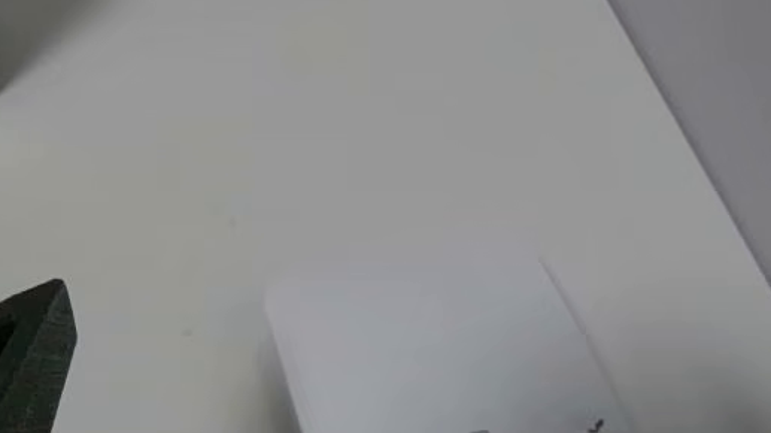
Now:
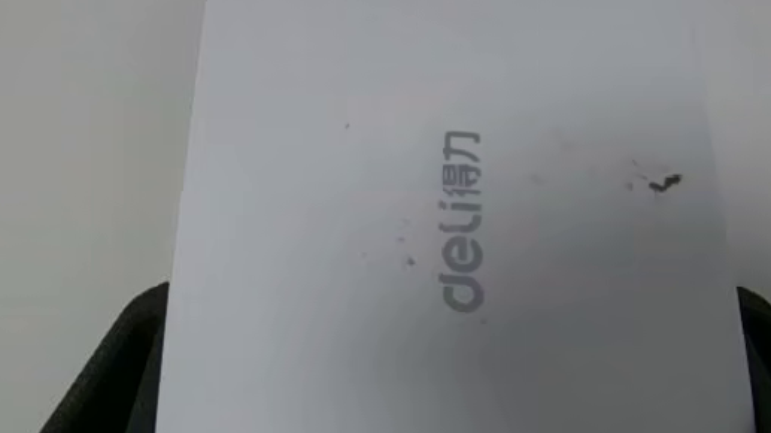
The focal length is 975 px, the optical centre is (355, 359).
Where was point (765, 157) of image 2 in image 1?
[695, 400]
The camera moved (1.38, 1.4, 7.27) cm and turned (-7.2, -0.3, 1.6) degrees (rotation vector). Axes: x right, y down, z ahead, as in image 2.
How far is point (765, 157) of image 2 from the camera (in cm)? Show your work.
Same point in image 1: (695, 400)
Lens distortion: small
Corrected for the turn = (695, 400) rotated by (7.2, 0.3, -1.6) degrees = (701, 268)
Disparity in y = 268 - 157 = 111 px
Pixels from centre = 268 - 359 = -91 px
Depth = (focal length * move down - pixels from centre * move ahead) / disparity = (975 * 1.4 - (-91) * 7.27) / 111 = (1365 - (-661.57)) / 111 = 2026.57 / 111 = 18.3 cm
